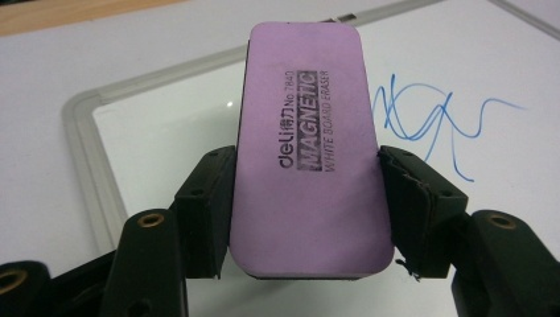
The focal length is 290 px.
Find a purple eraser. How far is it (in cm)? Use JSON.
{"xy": [312, 227], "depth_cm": 8.5}
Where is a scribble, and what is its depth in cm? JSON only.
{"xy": [440, 115], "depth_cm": 21.7}
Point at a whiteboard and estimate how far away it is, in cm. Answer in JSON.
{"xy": [468, 62], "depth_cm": 25.8}
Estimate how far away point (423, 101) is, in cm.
22.4
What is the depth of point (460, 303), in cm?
6.8
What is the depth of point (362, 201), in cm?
8.9
